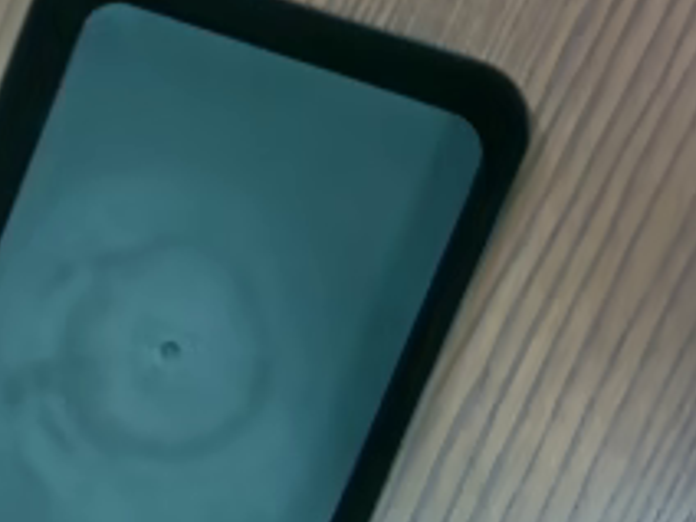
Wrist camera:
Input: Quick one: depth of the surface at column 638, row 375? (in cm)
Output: 43.2 centimeters.
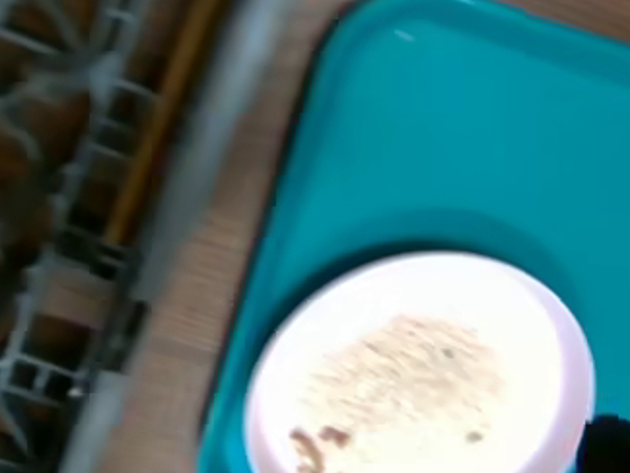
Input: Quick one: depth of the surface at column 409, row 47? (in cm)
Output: 29.5 centimeters.
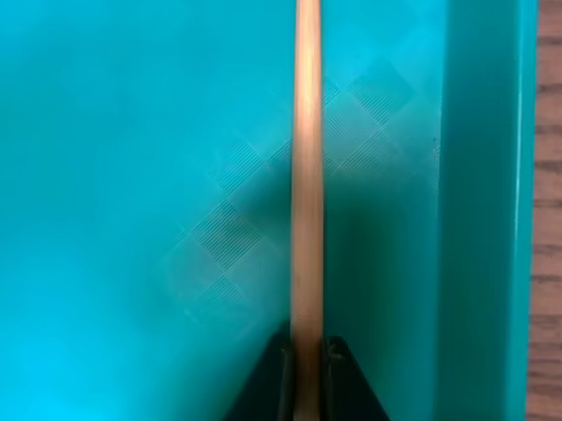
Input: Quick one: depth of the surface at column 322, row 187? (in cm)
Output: 9.9 centimeters.
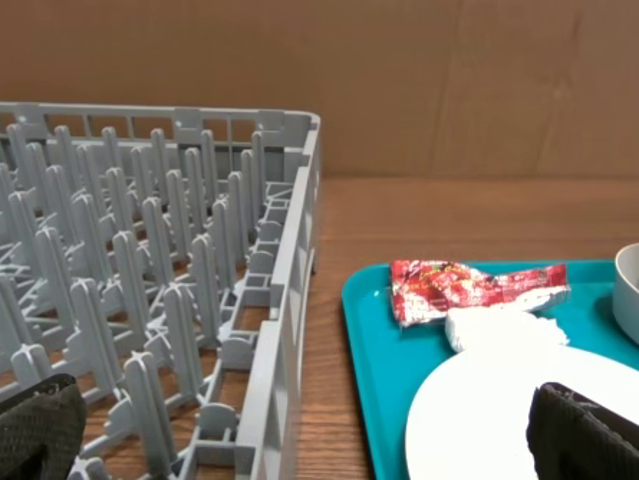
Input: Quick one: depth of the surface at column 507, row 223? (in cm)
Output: 51.7 centimeters.
